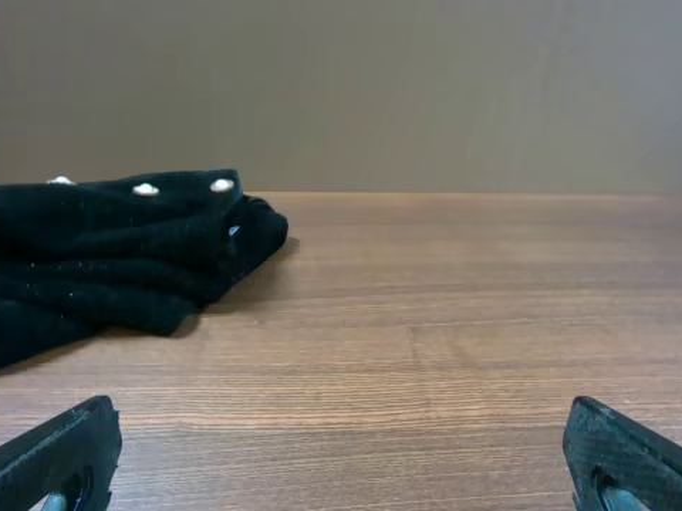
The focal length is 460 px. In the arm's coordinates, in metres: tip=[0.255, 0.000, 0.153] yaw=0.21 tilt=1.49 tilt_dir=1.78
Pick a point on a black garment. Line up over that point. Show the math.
Black garment: pixel (34, 263)
Going straight down, the gripper lands: below the image
Offset right in the image ~ -0.229 m
Offset up in the image ~ 0.227 m
Image right, in the arm's axes = (cos(yaw), sin(yaw)) = (cos(0.21), sin(0.21)) = (0.978, 0.208)
Image up, in the arm's axes = (-sin(yaw), cos(yaw)) = (-0.208, 0.978)
Move = offset right * image right + offset up * image up = -0.229 * (0.978, 0.208) + 0.227 * (-0.208, 0.978) = (-0.271, 0.174) m
New position = tip + move = (0.255, 0.000) + (-0.271, 0.174) = (-0.016, 0.174) m
Distance to move = sqrt((-0.271)**2 + 0.174**2) = 0.322 m
Lined up already (within 0.02 m)? 0.322 >= 0.02, so no
